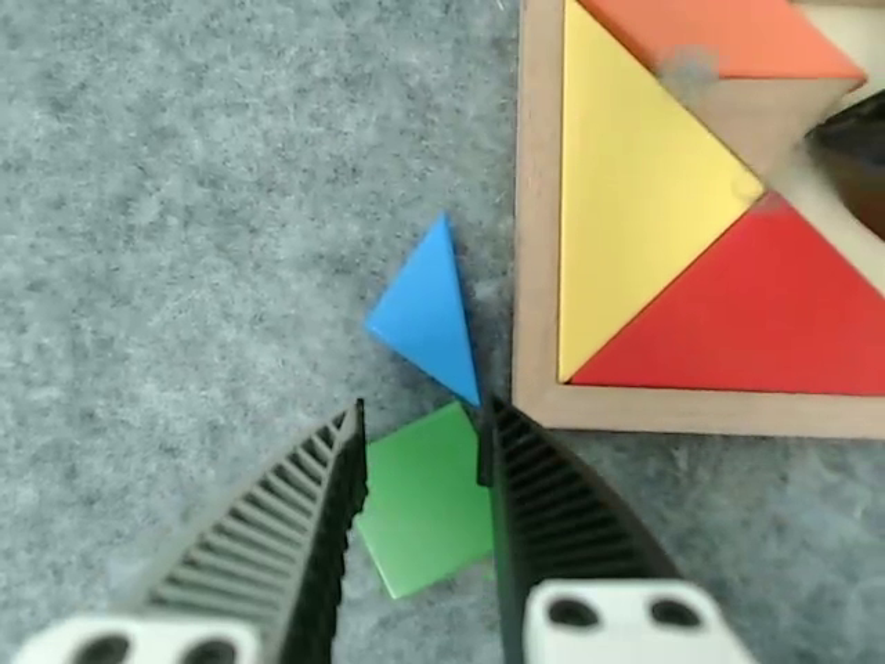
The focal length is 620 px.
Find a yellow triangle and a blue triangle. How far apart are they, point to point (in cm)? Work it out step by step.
Yellow triangle: pixel (622, 192), depth ~ 15.4 cm
Blue triangle: pixel (425, 311), depth ~ 15.2 cm
Difference in the image plane ~ 5.7 cm
Depth difference = 15.4 - 15.2 = 0.2 cm
Total distance = sqrt(difference in the image plane**2 + depth difference**2) = sqrt(5.7**2 + 0.2**2) = 5.7 cm
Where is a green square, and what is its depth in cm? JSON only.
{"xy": [422, 498], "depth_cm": 15.0}
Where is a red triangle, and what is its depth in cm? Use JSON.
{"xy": [747, 311], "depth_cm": 15.0}
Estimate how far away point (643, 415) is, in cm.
15.0
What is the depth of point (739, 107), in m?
0.155
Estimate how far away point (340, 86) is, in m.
0.166
